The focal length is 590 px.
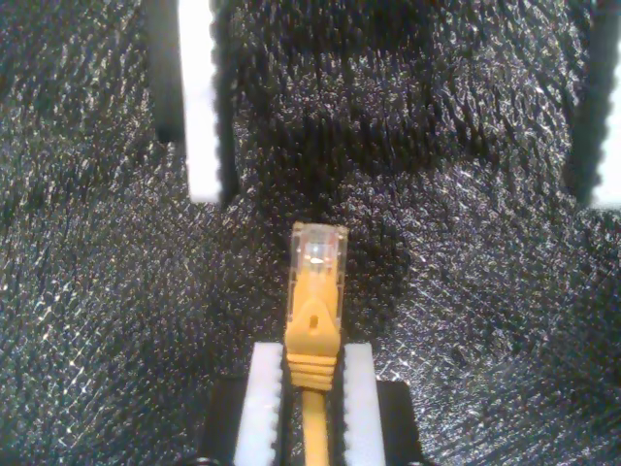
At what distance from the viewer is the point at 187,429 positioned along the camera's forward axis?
403mm

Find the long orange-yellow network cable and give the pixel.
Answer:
[313,325]

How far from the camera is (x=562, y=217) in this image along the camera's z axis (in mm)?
394

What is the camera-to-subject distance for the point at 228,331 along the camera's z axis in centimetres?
40.4

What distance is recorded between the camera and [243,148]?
1.319 ft

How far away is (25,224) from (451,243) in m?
0.29

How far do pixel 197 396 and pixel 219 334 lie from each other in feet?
0.15

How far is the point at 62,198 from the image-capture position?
407mm

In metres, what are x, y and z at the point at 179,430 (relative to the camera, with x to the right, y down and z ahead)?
(-0.093, 0.135, 0.403)

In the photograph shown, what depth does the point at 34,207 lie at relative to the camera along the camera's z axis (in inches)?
16.07

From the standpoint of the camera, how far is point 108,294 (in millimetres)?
405

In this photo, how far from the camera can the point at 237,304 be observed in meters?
0.40

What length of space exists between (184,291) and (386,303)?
138 millimetres

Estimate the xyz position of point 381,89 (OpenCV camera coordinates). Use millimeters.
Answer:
(43, -94, 396)

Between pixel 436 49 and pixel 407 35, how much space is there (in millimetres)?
21
